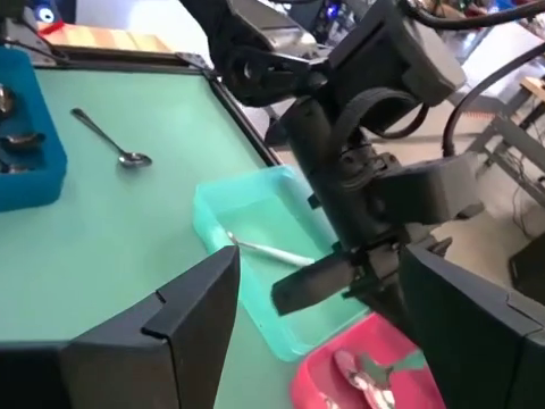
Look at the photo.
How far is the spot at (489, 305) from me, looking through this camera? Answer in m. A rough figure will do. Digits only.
0.07
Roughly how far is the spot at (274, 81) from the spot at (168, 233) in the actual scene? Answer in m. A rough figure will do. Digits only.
0.31
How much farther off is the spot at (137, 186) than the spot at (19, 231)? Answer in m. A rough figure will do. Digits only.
0.11
